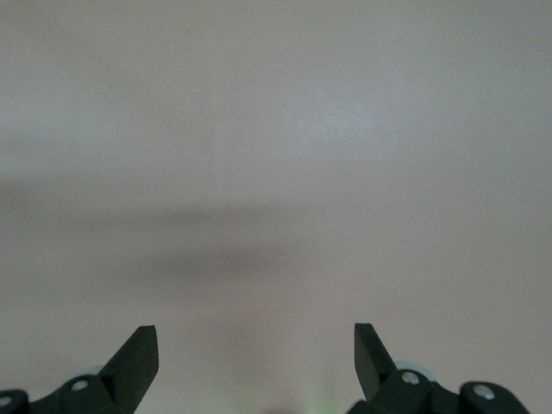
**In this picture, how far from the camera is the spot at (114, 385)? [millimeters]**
about 114 mm

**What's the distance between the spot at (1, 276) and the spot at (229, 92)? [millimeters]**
about 597 mm

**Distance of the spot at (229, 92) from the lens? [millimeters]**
about 600 mm

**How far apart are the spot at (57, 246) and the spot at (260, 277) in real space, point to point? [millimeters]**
about 411 mm

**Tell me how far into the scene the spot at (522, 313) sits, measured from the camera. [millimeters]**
about 638 mm

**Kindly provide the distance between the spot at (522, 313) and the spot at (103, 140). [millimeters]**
about 866 mm

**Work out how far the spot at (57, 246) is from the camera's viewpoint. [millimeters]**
about 660 mm

